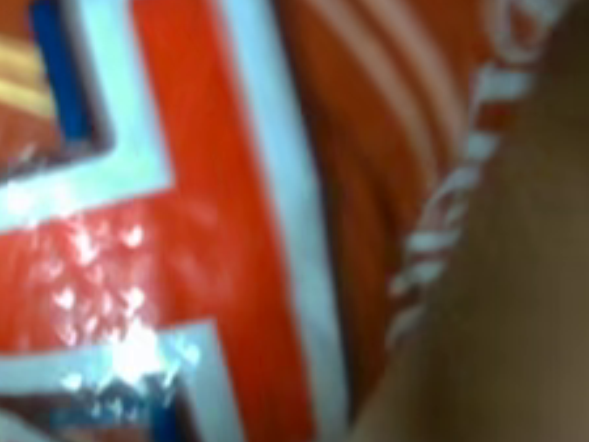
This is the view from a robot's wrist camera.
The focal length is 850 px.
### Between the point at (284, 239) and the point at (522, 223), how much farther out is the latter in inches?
Roughly 6.3 in.

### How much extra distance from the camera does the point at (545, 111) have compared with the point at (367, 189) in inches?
Roughly 6.2 in.

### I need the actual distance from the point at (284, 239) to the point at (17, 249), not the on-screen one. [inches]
Roughly 0.7 in.

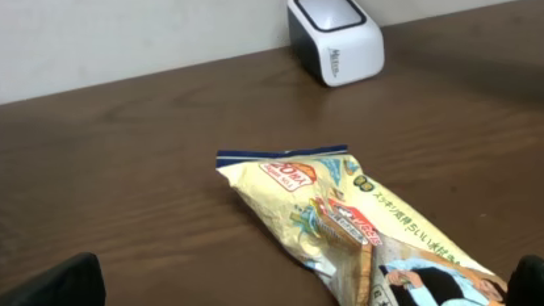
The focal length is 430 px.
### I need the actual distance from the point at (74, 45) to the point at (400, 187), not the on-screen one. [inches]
Roughly 17.2 in.

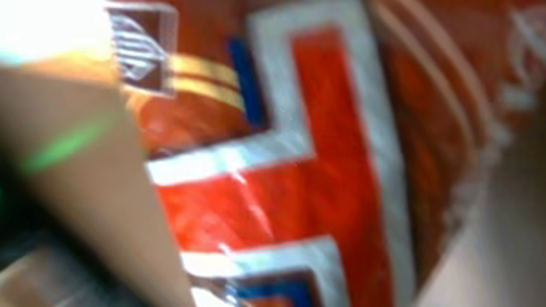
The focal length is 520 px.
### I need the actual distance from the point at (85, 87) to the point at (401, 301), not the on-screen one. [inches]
Roughly 6.3 in.

